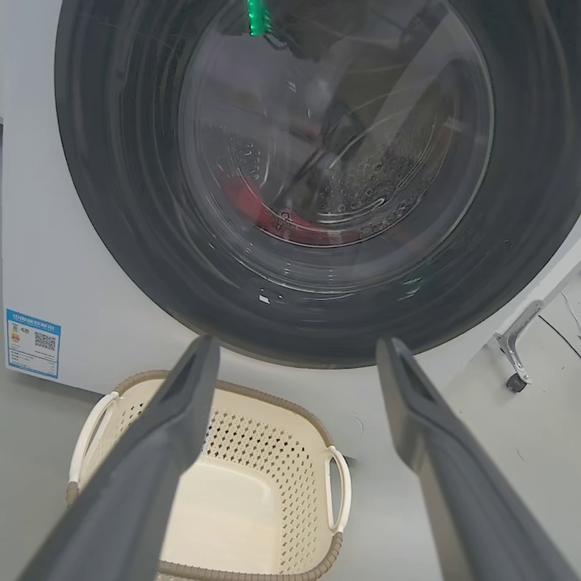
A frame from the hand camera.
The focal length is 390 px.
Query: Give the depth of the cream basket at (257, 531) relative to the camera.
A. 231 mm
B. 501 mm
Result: B
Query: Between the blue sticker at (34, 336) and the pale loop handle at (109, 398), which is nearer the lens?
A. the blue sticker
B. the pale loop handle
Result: B
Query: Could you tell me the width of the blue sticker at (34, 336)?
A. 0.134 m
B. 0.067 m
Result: B
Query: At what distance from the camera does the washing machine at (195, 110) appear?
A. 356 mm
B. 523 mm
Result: A
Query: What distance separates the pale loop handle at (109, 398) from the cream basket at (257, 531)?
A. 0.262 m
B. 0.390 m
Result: A
